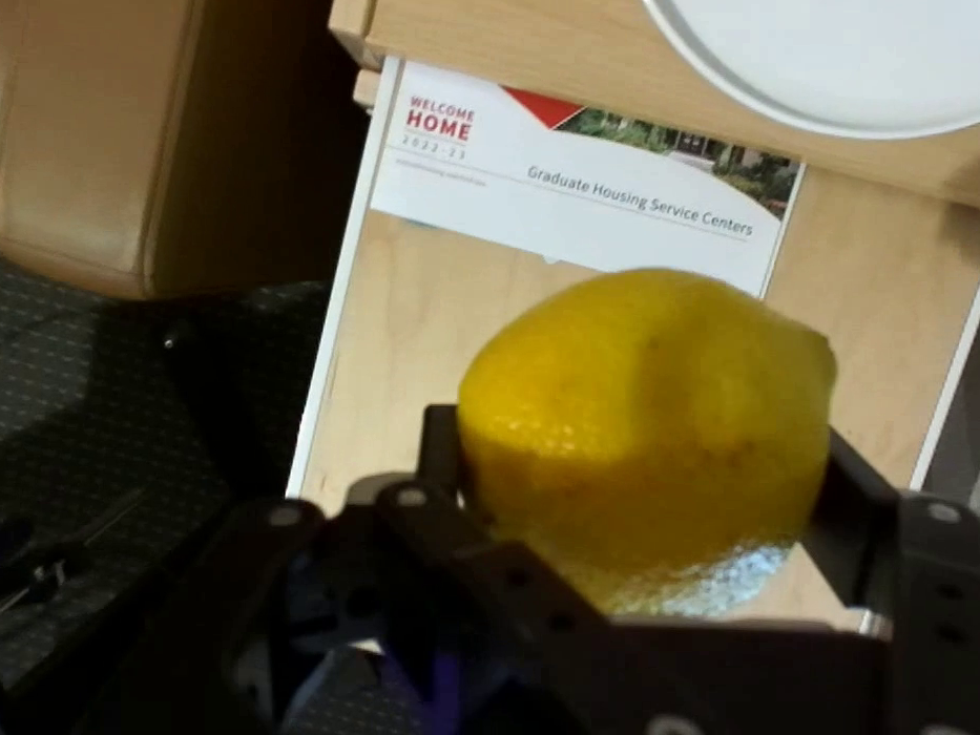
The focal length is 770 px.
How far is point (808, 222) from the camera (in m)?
0.42
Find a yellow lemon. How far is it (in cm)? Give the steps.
Pixel: (644, 400)
Endpoints: (481, 349), (806, 522)
Apparent span = sqrt((806 - 481)^2 + (522 - 349)^2) = 368 px
Actual span ≈ 6.7 cm
Depth = focal length * actual span / apparent span = 770 * 6.7 / 368 = 14.0 cm
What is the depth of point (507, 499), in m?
0.14
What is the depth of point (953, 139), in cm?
38.5
